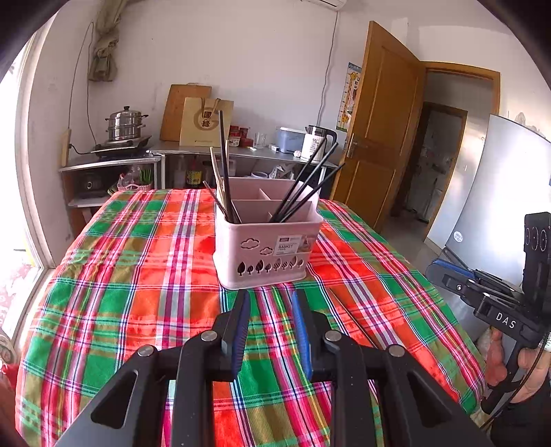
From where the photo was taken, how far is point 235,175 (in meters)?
1.547

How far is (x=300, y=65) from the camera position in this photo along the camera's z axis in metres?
1.233

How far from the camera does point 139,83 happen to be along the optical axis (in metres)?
0.980

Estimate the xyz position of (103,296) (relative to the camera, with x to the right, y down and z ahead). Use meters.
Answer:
(-0.245, 0.081, 0.225)

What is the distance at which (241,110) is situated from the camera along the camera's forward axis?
1.353 metres

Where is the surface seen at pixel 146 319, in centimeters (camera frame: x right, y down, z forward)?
(-16.2, 10.0, 22.2)

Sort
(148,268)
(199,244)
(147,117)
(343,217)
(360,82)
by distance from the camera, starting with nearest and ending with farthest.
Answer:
(148,268) < (199,244) < (343,217) < (360,82) < (147,117)

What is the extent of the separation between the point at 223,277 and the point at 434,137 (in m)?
4.033

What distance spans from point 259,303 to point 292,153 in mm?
1353

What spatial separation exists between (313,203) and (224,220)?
14.8cm

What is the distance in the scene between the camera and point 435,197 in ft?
9.998

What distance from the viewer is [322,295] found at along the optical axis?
328 mm

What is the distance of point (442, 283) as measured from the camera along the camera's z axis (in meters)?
0.148

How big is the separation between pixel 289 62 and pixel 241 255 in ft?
5.536

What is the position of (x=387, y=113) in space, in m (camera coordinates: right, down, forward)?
(0.869, -0.962, 1.219)

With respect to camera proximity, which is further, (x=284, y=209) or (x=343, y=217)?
(x=343, y=217)

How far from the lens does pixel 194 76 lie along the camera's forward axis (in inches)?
43.51

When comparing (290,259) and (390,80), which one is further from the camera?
(390,80)

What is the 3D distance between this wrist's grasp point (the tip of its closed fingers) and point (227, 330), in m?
0.052

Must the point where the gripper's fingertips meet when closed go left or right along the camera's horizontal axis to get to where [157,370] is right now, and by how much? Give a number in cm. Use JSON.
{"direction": "left", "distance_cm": 4.3}

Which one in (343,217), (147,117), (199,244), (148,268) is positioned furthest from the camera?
(147,117)

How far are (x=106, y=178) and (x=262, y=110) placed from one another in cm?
122.2

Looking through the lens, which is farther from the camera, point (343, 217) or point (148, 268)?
point (343, 217)

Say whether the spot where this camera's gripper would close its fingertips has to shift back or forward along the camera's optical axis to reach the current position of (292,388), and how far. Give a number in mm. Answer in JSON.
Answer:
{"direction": "forward", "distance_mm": 61}

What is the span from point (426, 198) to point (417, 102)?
2.579 m

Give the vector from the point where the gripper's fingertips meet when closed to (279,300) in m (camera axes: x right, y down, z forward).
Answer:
(0.010, 0.052, 0.170)

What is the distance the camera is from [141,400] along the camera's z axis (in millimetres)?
41
